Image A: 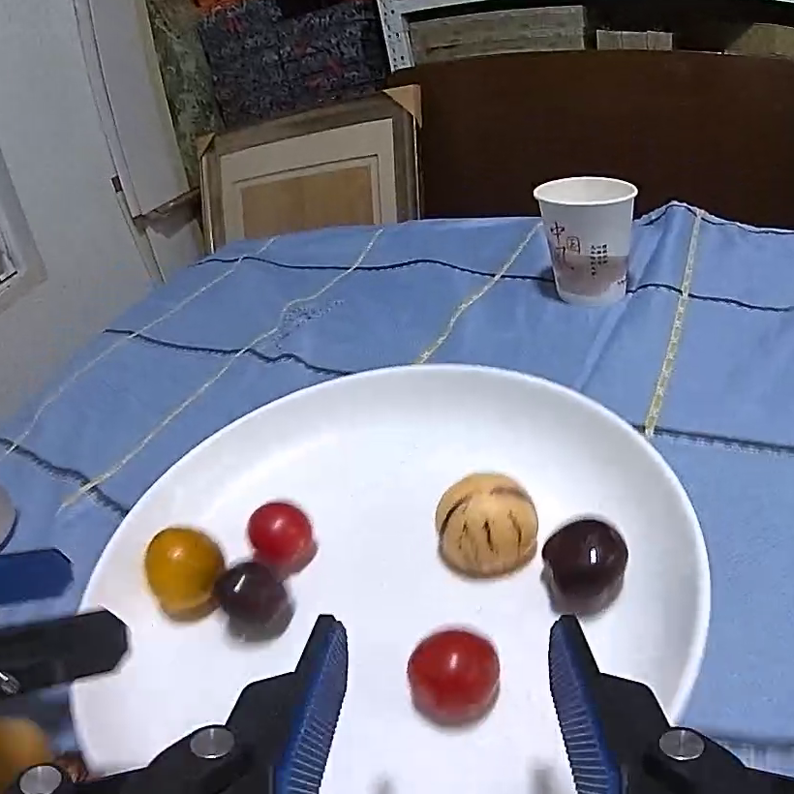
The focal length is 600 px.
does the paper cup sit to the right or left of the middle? Right.
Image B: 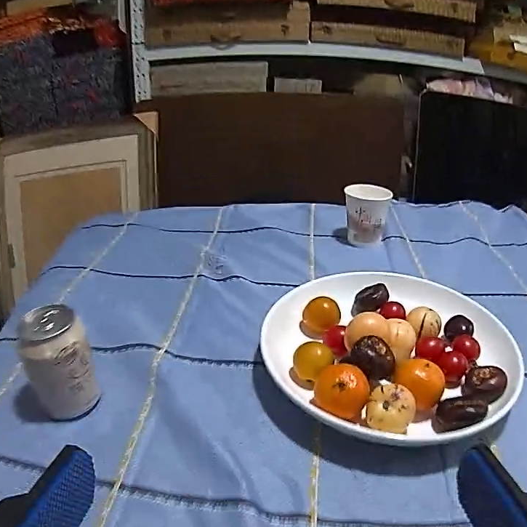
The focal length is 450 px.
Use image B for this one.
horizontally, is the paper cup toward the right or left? Right.
